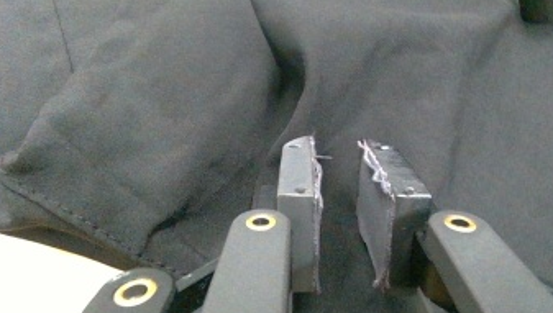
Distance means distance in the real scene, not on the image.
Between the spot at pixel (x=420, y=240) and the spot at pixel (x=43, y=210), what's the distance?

Approximately 9.7 centimetres

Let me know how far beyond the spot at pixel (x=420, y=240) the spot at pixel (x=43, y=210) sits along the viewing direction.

Approximately 3.0 centimetres

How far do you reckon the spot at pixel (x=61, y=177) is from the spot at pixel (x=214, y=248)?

Approximately 4.6 centimetres

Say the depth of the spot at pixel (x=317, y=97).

Approximately 12.1 centimetres

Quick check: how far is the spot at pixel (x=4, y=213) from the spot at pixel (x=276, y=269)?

Approximately 8.4 centimetres

